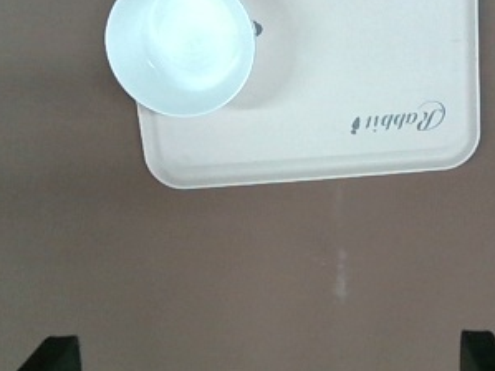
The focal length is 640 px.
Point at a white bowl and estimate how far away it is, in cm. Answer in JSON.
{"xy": [177, 43], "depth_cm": 55.3}
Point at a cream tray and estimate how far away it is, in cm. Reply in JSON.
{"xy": [343, 47], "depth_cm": 57.1}
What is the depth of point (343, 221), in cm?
61.3
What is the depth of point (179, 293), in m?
0.63
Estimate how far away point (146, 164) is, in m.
0.60
